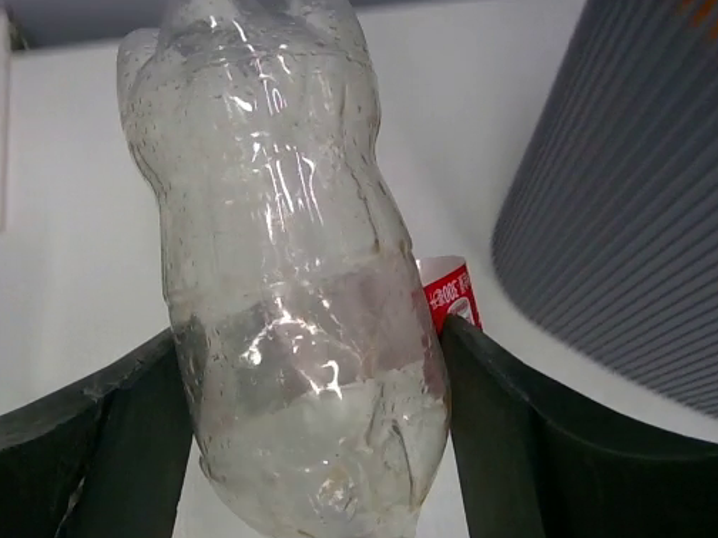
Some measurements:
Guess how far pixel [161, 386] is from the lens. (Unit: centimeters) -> I'd estimate 11 cm.
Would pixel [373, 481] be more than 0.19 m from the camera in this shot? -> no
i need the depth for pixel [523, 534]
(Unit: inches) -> Depth: 3 in.
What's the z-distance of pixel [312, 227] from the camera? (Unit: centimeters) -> Roughly 11 cm.
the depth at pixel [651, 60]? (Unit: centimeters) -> 16 cm, roughly.
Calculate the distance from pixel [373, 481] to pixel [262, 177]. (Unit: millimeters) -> About 66 mm apart.
